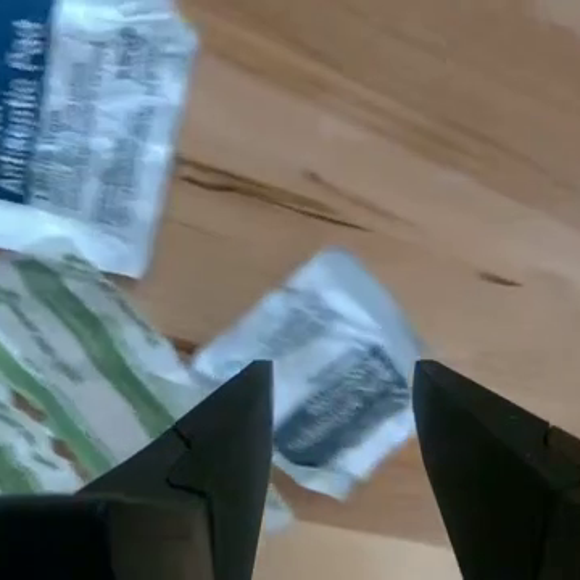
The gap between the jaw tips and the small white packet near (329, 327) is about 1.2 centimetres.
